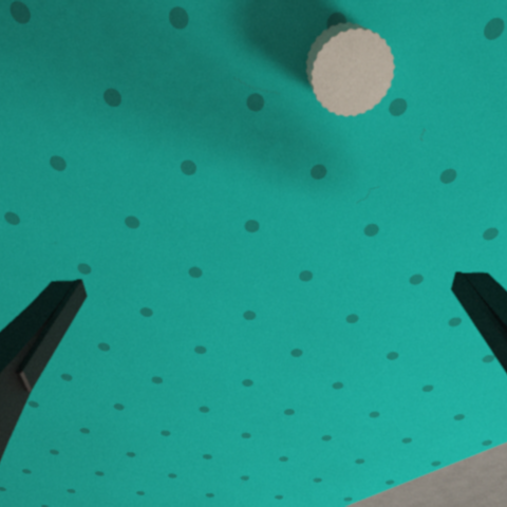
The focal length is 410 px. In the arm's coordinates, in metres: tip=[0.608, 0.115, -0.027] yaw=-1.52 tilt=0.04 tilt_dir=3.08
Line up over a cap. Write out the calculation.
Cap: at (350, 69)
Going straight down, the gripper lands at: (266, 231)
Offset right in the picture: about 0.021 m
Offset up in the picture: about 0.054 m
Picture right, in the arm's axes = (cos(yaw), sin(yaw)) = (cos(-1.52), sin(-1.52)) = (0.051, -0.999)
Picture up, in the arm's axes = (-sin(yaw), cos(yaw)) = (0.999, 0.051)
Move = offset right * picture right + offset up * picture up = 0.021 * (0.051, -0.999) + 0.054 * (0.999, 0.051) = (0.055, -0.018) m
New position = tip + move = (0.608, 0.115) + (0.055, -0.018) = (0.663, 0.097) m
Length of the move = sqrt(0.055^2 + (-0.018)^2) = 0.058 m
Lined up before the move (within 0.02 m)? 0.058 >= 0.02, so no
